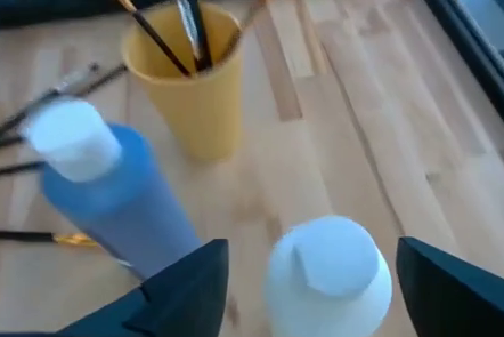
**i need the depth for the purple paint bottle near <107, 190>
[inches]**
6.2 in

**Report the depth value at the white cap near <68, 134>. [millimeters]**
141 mm

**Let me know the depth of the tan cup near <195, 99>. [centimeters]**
25.3 cm

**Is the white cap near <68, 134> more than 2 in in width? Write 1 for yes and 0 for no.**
0

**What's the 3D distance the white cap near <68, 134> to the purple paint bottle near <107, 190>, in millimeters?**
28 mm

